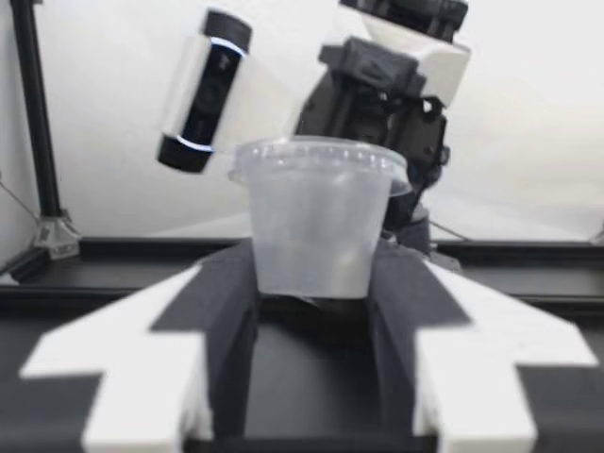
Of the two, point column 548, row 234 and point column 266, row 389, which one is farther back?
A: point column 266, row 389
B: point column 548, row 234
B
Work out how far point column 52, row 125 is from the camera's viewpoint.
A: 0.876 metres
B: 2.955 metres
C: 1.609 metres
A
For this image, determine the depth of point column 279, row 422.
A: 0.436 metres
B: 0.128 metres
C: 0.236 metres
D: 0.070 metres
A
Please tell me the depth of point column 95, row 56 as seen from the camera.
A: 1.755 metres
B: 0.851 metres
B
the depth at point column 573, row 164?
A: 1.425 metres
B: 0.863 metres
B
Estimate the distance between the camera and point column 454, row 169.
A: 1.669 metres
B: 0.896 metres
C: 0.480 metres
B
